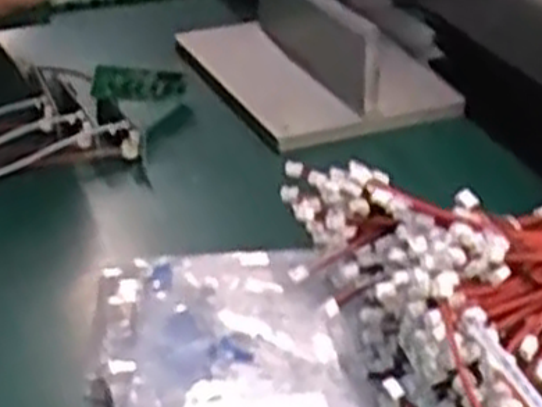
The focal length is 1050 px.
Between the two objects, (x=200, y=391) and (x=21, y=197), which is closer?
(x=200, y=391)

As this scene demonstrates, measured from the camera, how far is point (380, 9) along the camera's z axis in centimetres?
83.9

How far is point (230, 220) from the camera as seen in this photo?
63.9 cm

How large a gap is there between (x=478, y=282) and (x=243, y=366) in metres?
0.100

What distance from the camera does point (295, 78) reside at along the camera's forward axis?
0.702 meters

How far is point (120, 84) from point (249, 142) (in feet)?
0.293

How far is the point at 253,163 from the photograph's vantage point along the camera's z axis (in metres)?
0.651

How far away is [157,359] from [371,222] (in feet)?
0.331

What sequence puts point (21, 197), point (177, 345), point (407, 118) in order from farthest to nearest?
point (407, 118), point (21, 197), point (177, 345)

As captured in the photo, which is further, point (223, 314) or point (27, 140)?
point (27, 140)

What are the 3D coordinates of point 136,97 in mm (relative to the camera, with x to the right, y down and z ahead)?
(-84, -66, 656)

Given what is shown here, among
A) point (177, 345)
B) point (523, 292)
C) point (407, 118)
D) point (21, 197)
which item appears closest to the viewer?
point (523, 292)

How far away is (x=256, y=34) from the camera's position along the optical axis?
751 millimetres

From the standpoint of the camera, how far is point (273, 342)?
0.428 meters

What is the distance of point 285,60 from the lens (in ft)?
2.338

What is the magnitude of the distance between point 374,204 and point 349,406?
3.13 inches

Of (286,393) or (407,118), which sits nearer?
(286,393)

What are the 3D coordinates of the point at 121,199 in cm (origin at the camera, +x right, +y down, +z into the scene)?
(-8.7, -0.2, 60.7)

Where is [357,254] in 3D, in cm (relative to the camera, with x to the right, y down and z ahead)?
(3.5, 2.1, 42.3)

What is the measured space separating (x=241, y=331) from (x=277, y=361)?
21mm

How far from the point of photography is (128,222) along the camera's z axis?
0.608 metres

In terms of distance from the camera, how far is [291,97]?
0.691 meters

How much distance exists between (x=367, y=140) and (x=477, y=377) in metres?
0.274
